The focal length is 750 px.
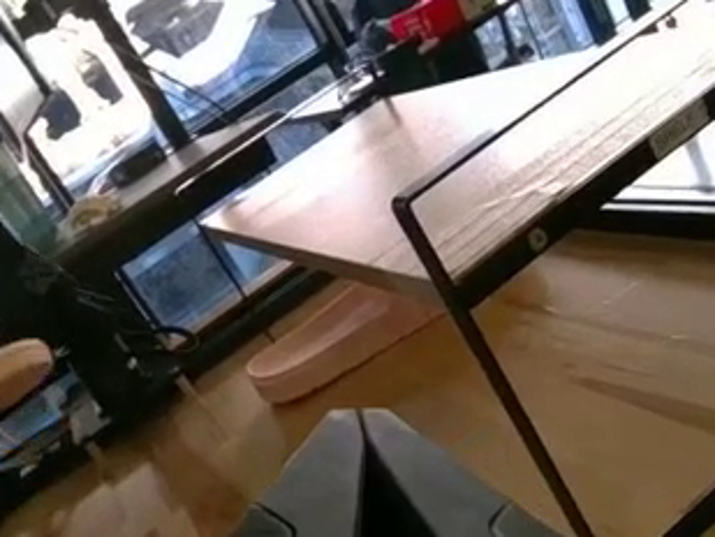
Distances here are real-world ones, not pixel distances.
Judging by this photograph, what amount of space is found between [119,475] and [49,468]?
127mm

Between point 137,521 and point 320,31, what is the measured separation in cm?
327.4

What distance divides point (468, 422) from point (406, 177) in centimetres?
15.0

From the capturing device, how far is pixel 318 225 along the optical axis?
38.7 centimetres

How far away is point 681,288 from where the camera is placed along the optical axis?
1.496 ft

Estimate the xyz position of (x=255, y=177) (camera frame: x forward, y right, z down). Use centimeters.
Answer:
(114.2, -15.8, -13.8)

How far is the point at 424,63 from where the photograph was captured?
252.1cm

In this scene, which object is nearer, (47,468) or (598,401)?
(598,401)

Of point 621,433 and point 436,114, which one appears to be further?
point 436,114

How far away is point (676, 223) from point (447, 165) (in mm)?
324

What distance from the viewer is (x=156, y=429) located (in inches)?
26.79

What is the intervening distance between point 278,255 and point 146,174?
3.342 feet

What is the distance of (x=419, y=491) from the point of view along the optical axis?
0.076 metres

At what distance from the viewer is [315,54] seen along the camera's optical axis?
3598 millimetres

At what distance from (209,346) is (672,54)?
55.3 cm

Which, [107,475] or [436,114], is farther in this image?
[107,475]

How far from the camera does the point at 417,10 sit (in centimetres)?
250.2

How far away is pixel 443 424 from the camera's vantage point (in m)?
0.449

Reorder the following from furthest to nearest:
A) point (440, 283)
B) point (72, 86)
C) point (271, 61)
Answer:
point (271, 61) → point (72, 86) → point (440, 283)

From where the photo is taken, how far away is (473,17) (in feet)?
8.289

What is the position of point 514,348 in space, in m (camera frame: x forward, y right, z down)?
(0.488, 0.099, 0.052)

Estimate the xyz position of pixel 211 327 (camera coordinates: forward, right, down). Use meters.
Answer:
(0.814, -0.162, 0.065)

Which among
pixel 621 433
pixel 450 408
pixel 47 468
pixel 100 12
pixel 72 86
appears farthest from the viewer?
pixel 72 86
